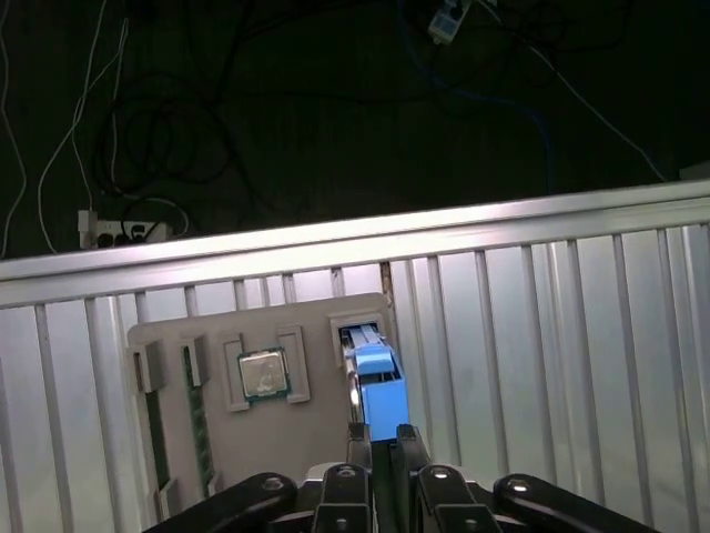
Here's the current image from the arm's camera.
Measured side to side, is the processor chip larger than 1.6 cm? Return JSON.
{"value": true}
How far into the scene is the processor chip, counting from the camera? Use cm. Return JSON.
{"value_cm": 33.5}
